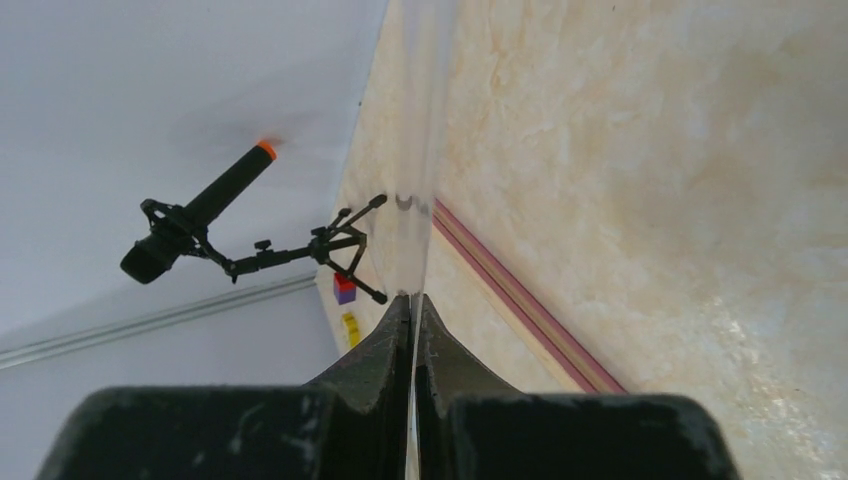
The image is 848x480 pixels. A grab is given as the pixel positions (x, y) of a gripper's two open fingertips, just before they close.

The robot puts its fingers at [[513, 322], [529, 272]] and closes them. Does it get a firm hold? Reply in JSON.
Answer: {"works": true}

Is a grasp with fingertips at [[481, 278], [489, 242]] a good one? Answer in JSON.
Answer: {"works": true}

